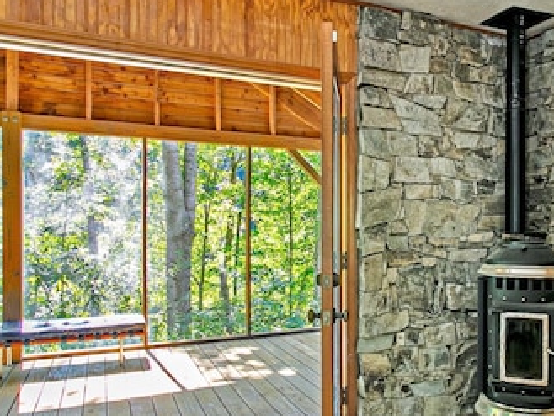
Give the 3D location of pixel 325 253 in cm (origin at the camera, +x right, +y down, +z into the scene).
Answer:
(21, 19, 206)

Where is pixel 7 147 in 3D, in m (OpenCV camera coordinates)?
(-2.59, -0.58, 5.63)

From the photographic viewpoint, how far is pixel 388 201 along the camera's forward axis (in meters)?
3.02

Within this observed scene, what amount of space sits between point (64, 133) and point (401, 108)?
4.48 meters

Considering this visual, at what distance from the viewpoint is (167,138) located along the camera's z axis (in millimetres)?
6140

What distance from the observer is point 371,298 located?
9.73ft

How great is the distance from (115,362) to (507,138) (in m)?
4.52

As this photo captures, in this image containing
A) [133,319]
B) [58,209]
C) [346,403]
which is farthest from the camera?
[58,209]

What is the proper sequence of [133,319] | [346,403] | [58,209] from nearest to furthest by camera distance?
1. [346,403]
2. [133,319]
3. [58,209]

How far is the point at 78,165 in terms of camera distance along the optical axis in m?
6.81

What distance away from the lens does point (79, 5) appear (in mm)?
2614

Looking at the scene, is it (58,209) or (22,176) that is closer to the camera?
(22,176)

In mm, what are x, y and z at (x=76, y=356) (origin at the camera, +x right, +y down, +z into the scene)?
(-2115, 1634, 5934)

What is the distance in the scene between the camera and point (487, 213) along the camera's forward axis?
10.5 feet

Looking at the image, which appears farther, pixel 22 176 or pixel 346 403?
pixel 22 176

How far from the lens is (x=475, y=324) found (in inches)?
123

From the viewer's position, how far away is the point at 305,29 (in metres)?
2.92

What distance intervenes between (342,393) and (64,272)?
4.89m

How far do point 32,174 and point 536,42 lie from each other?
19.0 feet

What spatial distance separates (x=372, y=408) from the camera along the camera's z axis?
9.65 ft

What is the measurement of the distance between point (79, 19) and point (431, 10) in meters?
1.93

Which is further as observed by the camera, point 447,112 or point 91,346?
point 91,346

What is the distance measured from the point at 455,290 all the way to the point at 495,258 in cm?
58
